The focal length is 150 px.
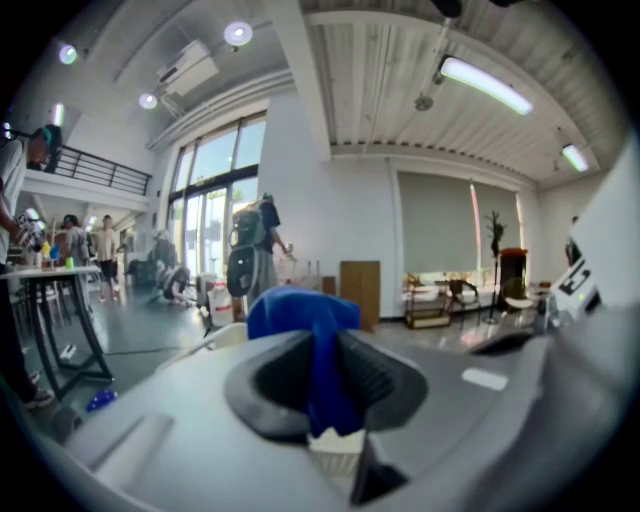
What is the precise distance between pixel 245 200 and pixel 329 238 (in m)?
1.965

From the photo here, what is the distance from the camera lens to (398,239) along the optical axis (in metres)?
2.139

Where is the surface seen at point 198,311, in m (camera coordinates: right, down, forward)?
(-1.805, 0.800, 1.791)

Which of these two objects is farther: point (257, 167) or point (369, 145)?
point (257, 167)

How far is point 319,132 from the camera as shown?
1.564 m

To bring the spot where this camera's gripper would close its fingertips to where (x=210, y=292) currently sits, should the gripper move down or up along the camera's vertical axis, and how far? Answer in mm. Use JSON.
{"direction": "down", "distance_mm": 352}

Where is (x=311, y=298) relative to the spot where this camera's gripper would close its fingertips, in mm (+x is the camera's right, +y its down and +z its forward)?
(-15, -22, 4)

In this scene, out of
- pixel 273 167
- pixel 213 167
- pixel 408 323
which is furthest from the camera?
pixel 213 167

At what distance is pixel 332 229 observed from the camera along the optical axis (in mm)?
2271

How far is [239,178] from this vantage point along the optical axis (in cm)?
278.8

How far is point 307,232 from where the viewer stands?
7.597 feet

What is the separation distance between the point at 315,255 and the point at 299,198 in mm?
957

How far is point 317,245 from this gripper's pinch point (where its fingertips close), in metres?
2.206

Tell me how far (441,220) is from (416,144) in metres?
1.335

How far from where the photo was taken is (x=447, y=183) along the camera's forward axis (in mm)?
2061

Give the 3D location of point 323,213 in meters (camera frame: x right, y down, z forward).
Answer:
(0.037, -0.680, 2.281)

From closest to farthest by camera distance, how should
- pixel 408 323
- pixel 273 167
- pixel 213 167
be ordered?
pixel 408 323 → pixel 273 167 → pixel 213 167

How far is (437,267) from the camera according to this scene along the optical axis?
84.12 inches

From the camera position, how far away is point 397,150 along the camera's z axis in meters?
1.969

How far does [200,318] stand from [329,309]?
2.274 meters

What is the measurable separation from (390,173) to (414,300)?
2.016 m

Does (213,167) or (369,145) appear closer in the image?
(369,145)

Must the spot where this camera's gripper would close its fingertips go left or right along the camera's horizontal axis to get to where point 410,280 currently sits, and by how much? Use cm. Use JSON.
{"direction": "right", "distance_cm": 134.8}

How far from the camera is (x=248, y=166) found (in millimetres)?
2669

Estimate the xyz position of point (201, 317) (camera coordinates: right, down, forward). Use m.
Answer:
(-1.582, 0.799, 1.610)

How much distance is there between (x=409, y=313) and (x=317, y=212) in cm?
211.8
